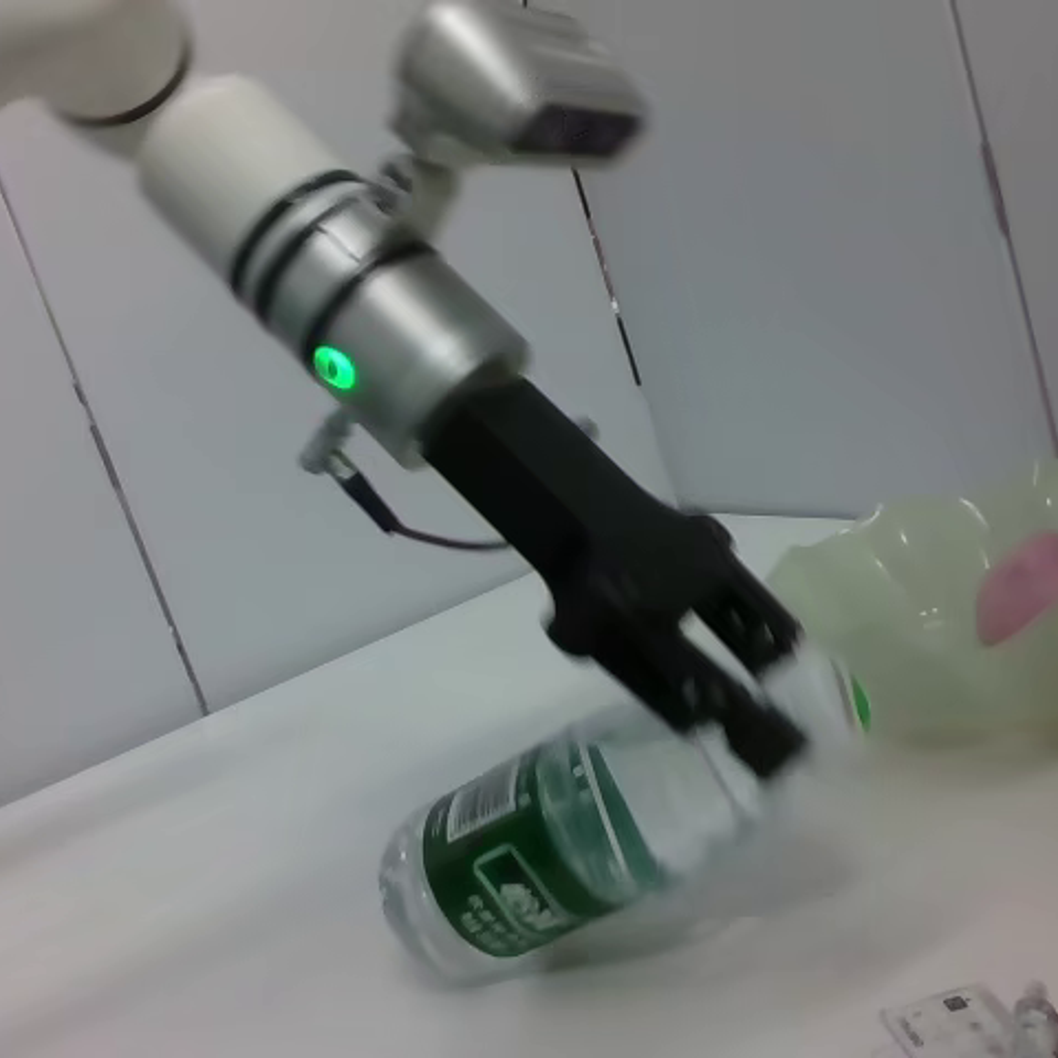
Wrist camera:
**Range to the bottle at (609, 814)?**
The camera is 415 mm from the bottle at (609, 814).

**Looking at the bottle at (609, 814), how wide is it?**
Around 57 mm, I'd say.

